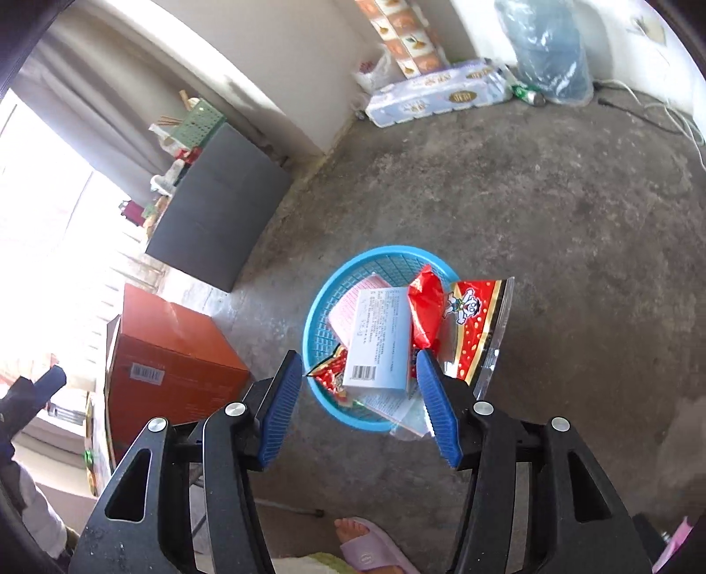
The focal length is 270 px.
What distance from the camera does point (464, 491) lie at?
1.223 feet

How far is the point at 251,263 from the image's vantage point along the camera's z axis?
99.8 centimetres

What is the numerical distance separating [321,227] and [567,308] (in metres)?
0.72

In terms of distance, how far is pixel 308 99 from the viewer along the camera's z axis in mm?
853

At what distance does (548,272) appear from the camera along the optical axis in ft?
1.45

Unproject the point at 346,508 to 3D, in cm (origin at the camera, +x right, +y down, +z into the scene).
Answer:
(-3.2, 48.9, 46.4)

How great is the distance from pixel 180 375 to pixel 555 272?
0.92 meters

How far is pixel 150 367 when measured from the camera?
511 mm

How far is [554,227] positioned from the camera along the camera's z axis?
45.7 cm

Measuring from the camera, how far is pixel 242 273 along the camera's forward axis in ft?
3.33

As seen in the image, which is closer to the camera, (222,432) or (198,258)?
(222,432)

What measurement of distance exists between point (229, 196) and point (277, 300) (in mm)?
444

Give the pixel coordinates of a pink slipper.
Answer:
[369,550]

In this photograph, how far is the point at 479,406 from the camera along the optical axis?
74mm

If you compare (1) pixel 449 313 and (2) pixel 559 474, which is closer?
(2) pixel 559 474

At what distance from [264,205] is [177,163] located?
40.9 cm

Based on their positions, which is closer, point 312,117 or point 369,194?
point 369,194

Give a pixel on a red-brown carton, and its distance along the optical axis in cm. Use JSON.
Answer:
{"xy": [172, 353], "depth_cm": 55.5}

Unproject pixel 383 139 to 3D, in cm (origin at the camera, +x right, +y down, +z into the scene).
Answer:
(8.3, -54.2, 86.4)
